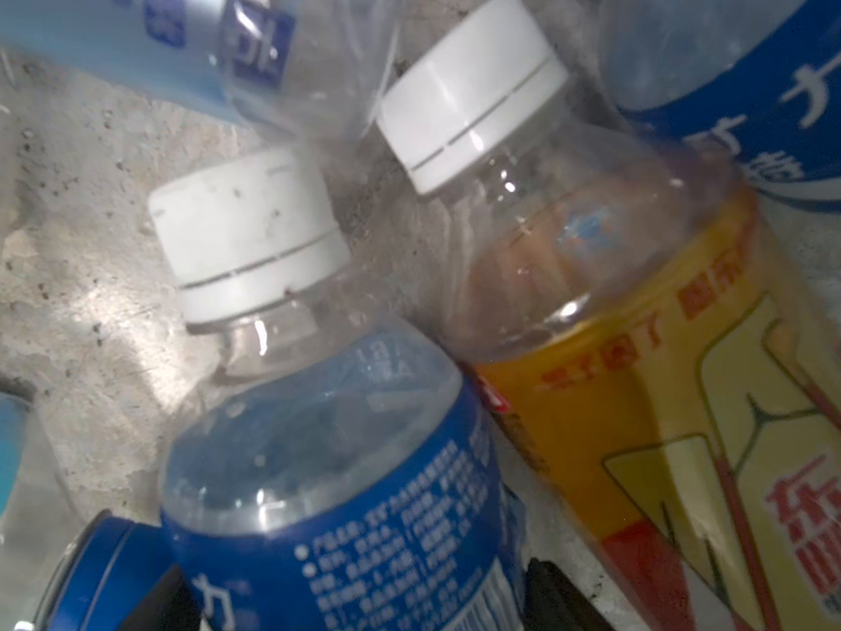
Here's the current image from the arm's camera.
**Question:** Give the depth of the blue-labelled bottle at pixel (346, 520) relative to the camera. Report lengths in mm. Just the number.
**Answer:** 67

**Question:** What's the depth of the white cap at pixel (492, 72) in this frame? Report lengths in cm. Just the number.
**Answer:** 8.0

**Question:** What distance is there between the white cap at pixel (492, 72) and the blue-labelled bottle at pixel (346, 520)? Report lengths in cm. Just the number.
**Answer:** 7.0

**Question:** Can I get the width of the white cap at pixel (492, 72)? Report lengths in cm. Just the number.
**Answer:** 2.0

